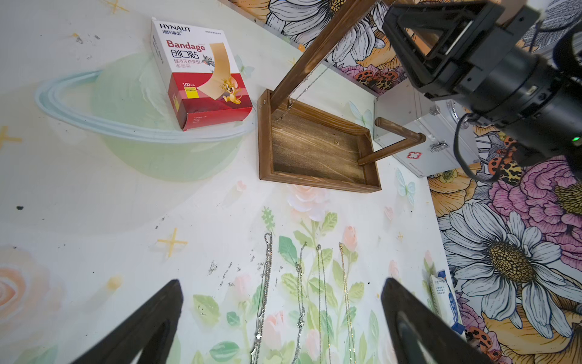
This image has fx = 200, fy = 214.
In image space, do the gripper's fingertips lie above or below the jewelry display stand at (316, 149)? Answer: In the picture, the gripper's fingertips are below the jewelry display stand at (316, 149).
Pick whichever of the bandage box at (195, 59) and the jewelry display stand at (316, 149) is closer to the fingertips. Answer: Of the bandage box at (195, 59) and the jewelry display stand, the fingers are closer to the bandage box.
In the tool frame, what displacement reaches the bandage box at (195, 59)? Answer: The fingertips will meet the bandage box at (195, 59) after a gripper-frame move of 0.128 m to the left, 0.095 m up and 0.267 m forward.
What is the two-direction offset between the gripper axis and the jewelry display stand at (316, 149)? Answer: To center the jewelry display stand at (316, 149) on the tool axis, the gripper moves 0.068 m to the right and 0.064 m down.
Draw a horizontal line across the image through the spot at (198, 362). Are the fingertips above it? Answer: Yes.
